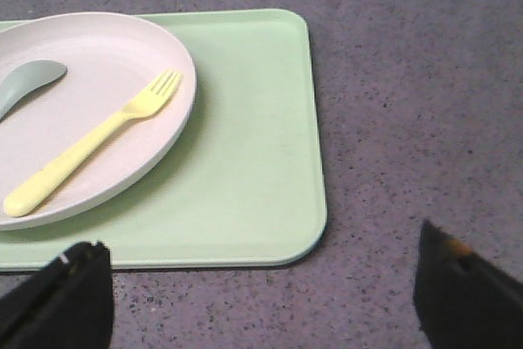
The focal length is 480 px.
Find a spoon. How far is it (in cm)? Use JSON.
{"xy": [30, 75], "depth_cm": 39.8}
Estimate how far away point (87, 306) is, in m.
0.102
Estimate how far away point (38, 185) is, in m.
0.326
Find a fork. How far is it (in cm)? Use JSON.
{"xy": [30, 193], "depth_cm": 32.1}
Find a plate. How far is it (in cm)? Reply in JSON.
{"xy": [113, 53], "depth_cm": 42.8}
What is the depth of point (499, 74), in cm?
38.5
